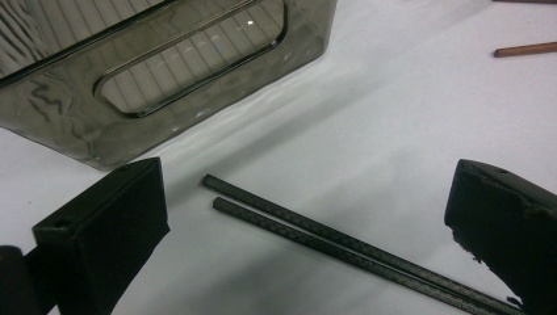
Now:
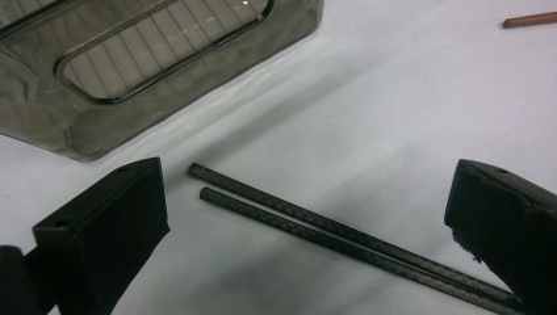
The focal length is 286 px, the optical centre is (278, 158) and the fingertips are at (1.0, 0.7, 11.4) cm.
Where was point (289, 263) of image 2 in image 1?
[288, 267]
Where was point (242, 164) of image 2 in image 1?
[252, 176]
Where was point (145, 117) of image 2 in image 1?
[162, 131]
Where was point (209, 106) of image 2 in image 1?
[223, 122]
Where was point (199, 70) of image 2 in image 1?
[214, 89]
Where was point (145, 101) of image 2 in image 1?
[164, 116]
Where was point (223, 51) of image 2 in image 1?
[238, 73]
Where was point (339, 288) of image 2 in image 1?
[334, 291]
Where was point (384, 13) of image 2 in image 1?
[385, 41]
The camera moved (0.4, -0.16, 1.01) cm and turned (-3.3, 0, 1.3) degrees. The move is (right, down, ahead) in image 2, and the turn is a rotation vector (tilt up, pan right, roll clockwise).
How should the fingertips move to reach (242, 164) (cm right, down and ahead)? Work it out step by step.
Same point in image 1: (252, 176)
Lens distortion: small
With the camera's turn undone = (252, 176) rotated by (3.3, 0, -1.3) degrees = (252, 160)
Disparity in x = 252 - 242 = 10 px
Pixels from centre = 252 - 278 = -26 px
Depth = (focal length × move right - pixels from centre × move ahead) / disparity = (286 × 0.4 - (-26) × 1.01) / 10 = (114.4 - (-26.26)) / 10 = 140.66 / 10 = 14.1 cm
Right of the camera = (x - centre x) × depth / focal length = (242 - 278) × 14.1 / 286 = -1.8 cm
Down from the camera = (y - centre y) × depth / focal length = (164 - 158) × 14.1 / 286 = 0.3 cm
Offset = (right, down, depth) - fingertips = (-1.8, 0.3, 14.1) - (1.0, 0.7, 11.4) = (-2.8, -0.4, 2.7) cm
Between the fingers? no
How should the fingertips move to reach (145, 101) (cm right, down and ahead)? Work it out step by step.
Same point in image 1: (164, 116)
Lens distortion: small
With the camera's turn undone = (164, 116) rotated by (3.3, 0, -1.3) degrees = (162, 102)
Disparity in x = 162 - 145 = 17 px
Pixels from centre = 162 - 278 = -116 px
Depth = (focal length × move right - pixels from centre × move ahead) / disparity = (286 × 0.4 - (-116) × 1.01) / 17 = (114.4 - (-117.16)) / 17 = 231.56 / 17 = 13.6 cm
Right of the camera = (x - centre x) × depth / focal length = (145 - 278) × 13.6 / 286 = -6.3 cm
Down from the camera = (y - centre y) × depth / focal length = (101 - 158) × 13.6 / 286 = -2.7 cm
Offset = (right, down, depth) - fingertips = (-6.3, -2.7, 13.6) - (1.0, 0.7, 11.4) = (-7.3, -3.4, 2.2) cm
Between the fingers? no
